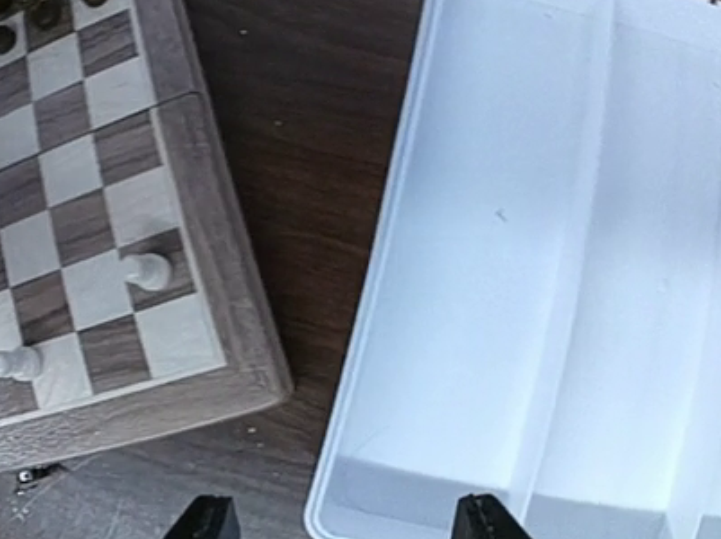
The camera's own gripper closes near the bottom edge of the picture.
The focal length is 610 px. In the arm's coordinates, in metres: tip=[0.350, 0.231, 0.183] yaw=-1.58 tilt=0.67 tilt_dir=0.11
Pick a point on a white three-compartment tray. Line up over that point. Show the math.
White three-compartment tray: pixel (603, 256)
Spot straight below the gripper: (382, 423)
Offset right in the picture: about 0.103 m
Offset up in the picture: about 0.069 m
Picture right, in the arm's axes = (cos(yaw), sin(yaw)) = (cos(-1.58), sin(-1.58)) = (-0.009, -1.000)
Picture up, in the arm's axes = (-sin(yaw), cos(yaw)) = (1.000, -0.009)
Move = offset right * picture right + offset up * picture up = 0.103 * (-0.009, -1.000) + 0.069 * (1.000, -0.009) = (0.068, -0.104) m
New position = tip + move = (0.350, 0.231) + (0.068, -0.104) = (0.418, 0.127) m
Distance to move = sqrt(0.068^2 + (-0.104)^2) = 0.124 m
Lined up already (within 0.02 m)? 0.124 >= 0.02, so no
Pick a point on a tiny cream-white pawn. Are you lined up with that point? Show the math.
Tiny cream-white pawn: pixel (148, 270)
Spot straight below the gripper: (382, 423)
Offset right in the picture: about -0.092 m
Offset up in the picture: about 0.065 m
Picture right, in the arm's axes = (cos(yaw), sin(yaw)) = (cos(-1.58), sin(-1.58)) = (-0.009, -1.000)
Picture up, in the arm's axes = (-sin(yaw), cos(yaw)) = (1.000, -0.009)
Move = offset right * picture right + offset up * picture up = -0.092 * (-0.009, -1.000) + 0.065 * (1.000, -0.009) = (0.066, 0.091) m
New position = tip + move = (0.350, 0.231) + (0.066, 0.091) = (0.416, 0.322) m
Distance to move = sqrt(0.066^2 + 0.091^2) = 0.112 m
Lined up (within 0.02 m)? 0.112 >= 0.02, so no
